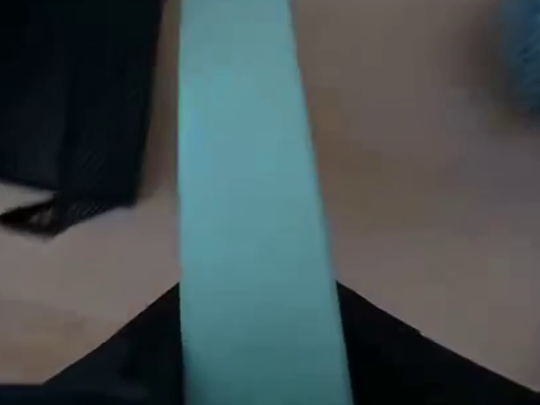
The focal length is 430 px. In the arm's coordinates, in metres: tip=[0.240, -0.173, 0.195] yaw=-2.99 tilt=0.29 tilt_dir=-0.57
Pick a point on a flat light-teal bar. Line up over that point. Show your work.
Flat light-teal bar: at (252, 207)
Where the gripper would land: (255, 294)
Gap right in the image ≈ 0.002 m
Gap up in the image ≈ 0.025 m
Image right, in the arm's axes = (cos(yaw), sin(yaw)) = (cos(-2.99), sin(-2.99)) = (-0.989, -0.151)
Image up, in the arm's axes = (-sin(yaw), cos(yaw)) = (0.151, -0.989)
Move = gap right * image right + gap up * image up = 0.002 * (-0.989, -0.151) + 0.025 * (0.151, -0.989) = (0.002, -0.025) m
Target = tip + move = (0.240, -0.173) + (0.002, -0.025) = (0.242, -0.198) m
Distance to move = sqrt(0.002^2 + (-0.025)^2) = 0.025 m
Lined up before the move (within 0.02 m)? 0.025 >= 0.02, so no
